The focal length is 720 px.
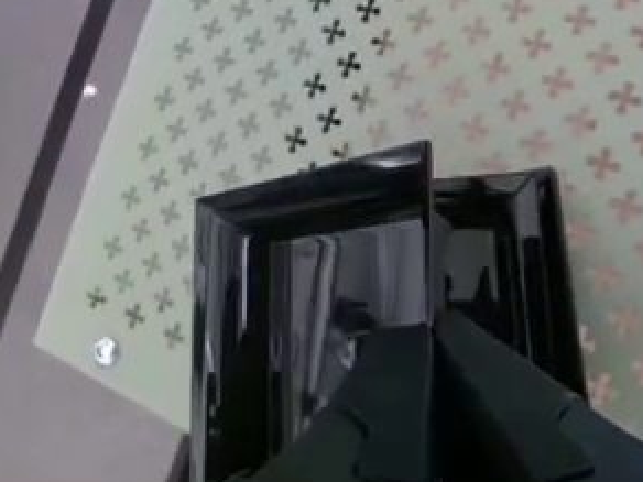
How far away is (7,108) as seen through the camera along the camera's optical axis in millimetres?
1721

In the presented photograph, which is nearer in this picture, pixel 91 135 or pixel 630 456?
pixel 630 456

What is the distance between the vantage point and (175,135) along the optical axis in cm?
21.6

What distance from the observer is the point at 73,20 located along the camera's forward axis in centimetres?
165.4

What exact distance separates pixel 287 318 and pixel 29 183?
167.0 centimetres

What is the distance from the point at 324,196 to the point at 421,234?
0.020m

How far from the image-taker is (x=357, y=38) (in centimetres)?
19.3

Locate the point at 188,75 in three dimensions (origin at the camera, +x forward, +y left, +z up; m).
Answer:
(0.216, 0.040, 0.050)

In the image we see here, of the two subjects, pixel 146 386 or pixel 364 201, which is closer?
pixel 364 201

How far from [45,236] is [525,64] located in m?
1.596

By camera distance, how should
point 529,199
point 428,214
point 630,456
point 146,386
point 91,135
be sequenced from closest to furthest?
1. point 630,456
2. point 428,214
3. point 529,199
4. point 146,386
5. point 91,135

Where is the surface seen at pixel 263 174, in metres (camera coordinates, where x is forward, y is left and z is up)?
(0.201, 0.016, 0.019)

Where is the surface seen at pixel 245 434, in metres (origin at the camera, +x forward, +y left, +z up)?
(0.134, 0.014, -0.036)

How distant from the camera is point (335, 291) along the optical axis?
13.4 centimetres

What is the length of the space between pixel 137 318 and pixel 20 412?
1.540 m

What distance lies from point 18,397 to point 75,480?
0.239 m

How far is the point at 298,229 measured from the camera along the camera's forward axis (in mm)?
138

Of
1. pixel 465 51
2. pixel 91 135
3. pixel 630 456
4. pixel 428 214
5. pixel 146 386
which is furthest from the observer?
pixel 91 135

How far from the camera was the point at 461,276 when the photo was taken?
0.152 meters

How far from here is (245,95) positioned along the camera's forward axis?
20.7cm

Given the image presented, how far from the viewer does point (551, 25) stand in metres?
0.169

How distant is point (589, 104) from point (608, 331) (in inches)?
2.06

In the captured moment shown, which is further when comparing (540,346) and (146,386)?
(146,386)
